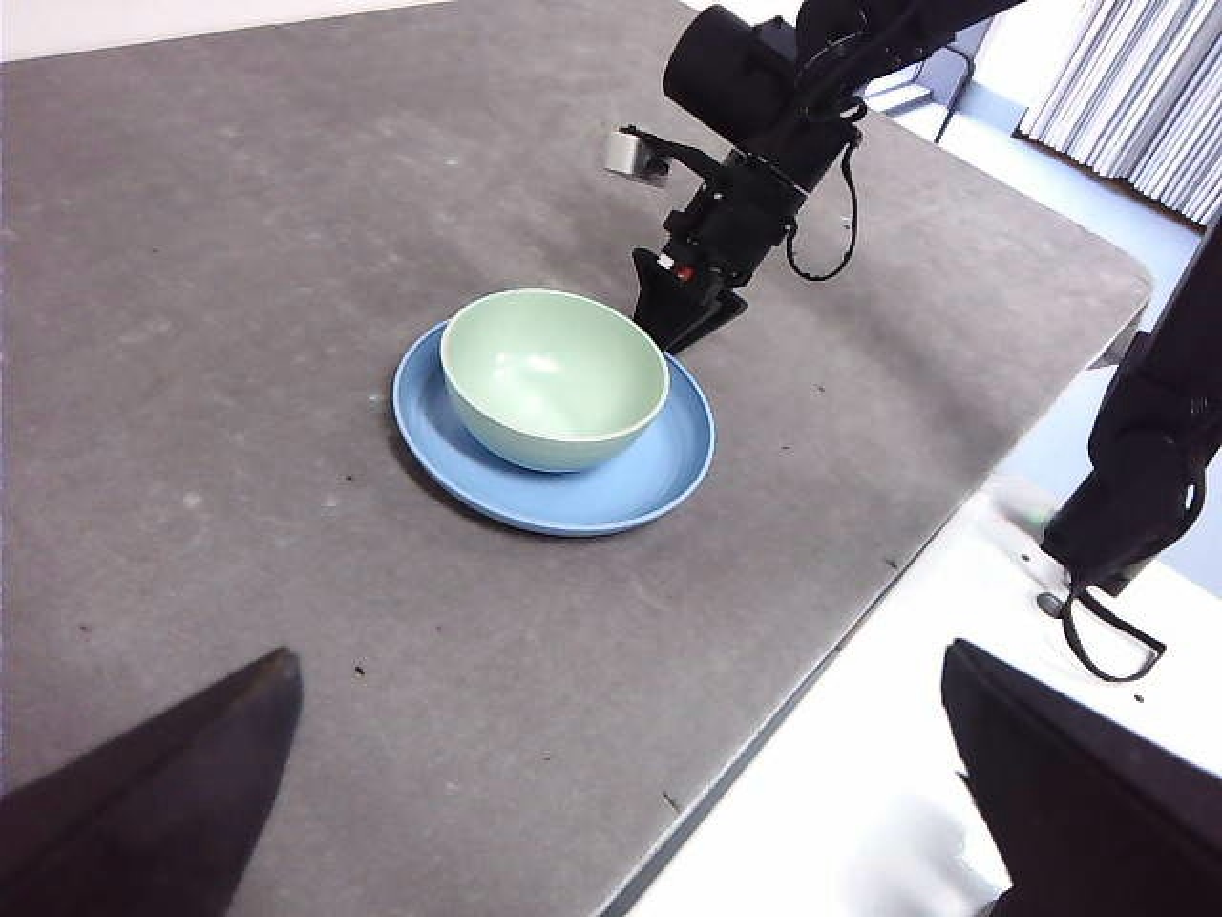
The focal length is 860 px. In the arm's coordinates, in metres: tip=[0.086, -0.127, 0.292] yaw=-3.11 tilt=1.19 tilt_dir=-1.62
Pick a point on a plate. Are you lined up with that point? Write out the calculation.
Plate: pixel (575, 501)
Spot straight below the gripper: below the picture
Error right in the picture ≈ 0.019 m
Error up in the picture ≈ 0.287 m
Picture right, in the arm's axes = (cos(yaw), sin(yaw)) = (cos(-3.11), sin(-3.11)) = (-1.000, -0.032)
Picture up, in the arm's axes = (-sin(yaw), cos(yaw)) = (0.032, -1.000)
Move = error right × picture right + error up × picture up = 0.019 × (-1.000, -0.032) + 0.287 × (0.032, -1.000) = (-0.010, -0.288) m
New position = tip + move = (0.086, -0.127) + (-0.010, -0.288) = (0.076, -0.415) m
Distance to move = √((-0.010)² + (-0.288)²) = 0.288 m
Lined up (within 0.02 m)? 0.288 ≥ 0.02, so no
